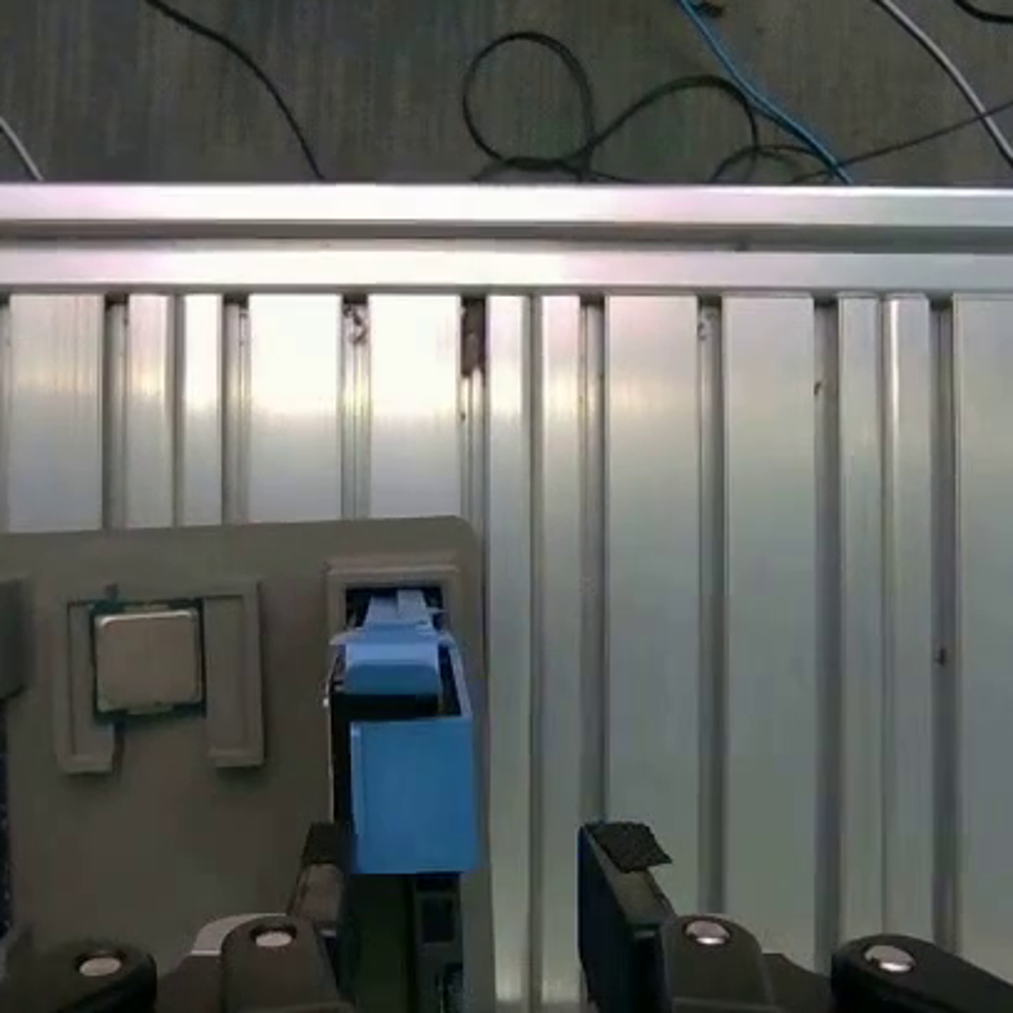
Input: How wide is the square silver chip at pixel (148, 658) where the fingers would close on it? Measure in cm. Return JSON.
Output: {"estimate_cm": 3.4}
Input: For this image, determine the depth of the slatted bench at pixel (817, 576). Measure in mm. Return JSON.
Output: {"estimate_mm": 336}
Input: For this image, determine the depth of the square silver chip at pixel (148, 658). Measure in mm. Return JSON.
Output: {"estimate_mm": 310}
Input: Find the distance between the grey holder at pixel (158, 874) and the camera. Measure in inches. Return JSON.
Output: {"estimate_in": 12.5}
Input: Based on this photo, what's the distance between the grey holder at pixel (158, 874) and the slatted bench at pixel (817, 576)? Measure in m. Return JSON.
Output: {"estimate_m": 0.241}
